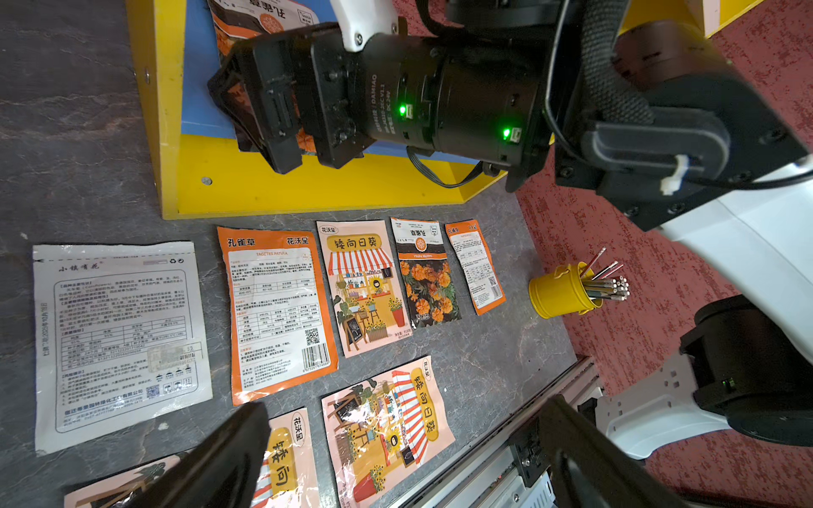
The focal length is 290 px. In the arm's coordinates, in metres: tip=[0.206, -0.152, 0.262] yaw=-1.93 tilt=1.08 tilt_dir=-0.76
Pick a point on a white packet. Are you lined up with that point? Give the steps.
White packet: at (118, 334)
Going straight down, the gripper lands at: (248, 412)
Error right in the picture ≈ -0.113 m
Error up in the picture ≈ 0.055 m
Picture right, in the arm's axes = (cos(yaw), sin(yaw)) = (cos(-1.93), sin(-1.93)) = (-0.352, -0.936)
Picture up, in the arm's axes = (-sin(yaw), cos(yaw)) = (0.936, -0.352)
Move = error right × picture right + error up × picture up = -0.113 × (-0.352, -0.936) + 0.055 × (0.936, -0.352) = (0.091, 0.086) m
New position = tip + move = (0.206, -0.152) + (0.091, 0.086) = (0.297, -0.066) m
Length of the move = √(0.091² + 0.086²) = 0.125 m
Lined up (within 0.02 m)? 0.125 ≥ 0.02, so no
